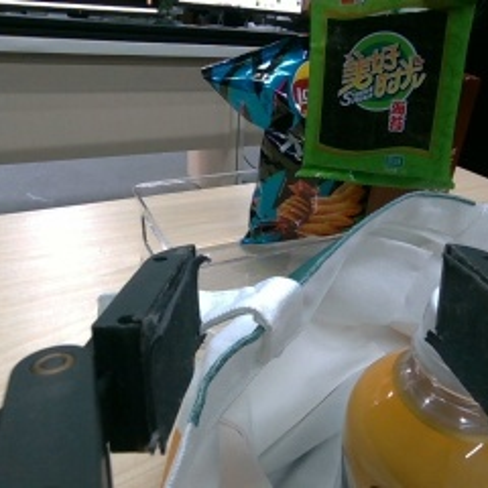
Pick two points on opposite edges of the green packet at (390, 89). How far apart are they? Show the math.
Real span ≈ 10.1 cm
Opposite edges: (309, 83), (459, 95)
Span in pixels = √((459 − 309)² + (95 − 83)²) = 150 px
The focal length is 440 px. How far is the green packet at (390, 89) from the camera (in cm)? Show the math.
Depth = focal length × real span / span in pixels = 440 × 10.1 / 150 = 29.6 cm
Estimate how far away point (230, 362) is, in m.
0.150
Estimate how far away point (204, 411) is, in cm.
13.7
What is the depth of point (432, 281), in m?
0.285
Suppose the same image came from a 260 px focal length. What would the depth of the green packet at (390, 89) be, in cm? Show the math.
Depth = focal length × real span / span in pixels = 260 × 10.1 / 150 = 17.5 cm
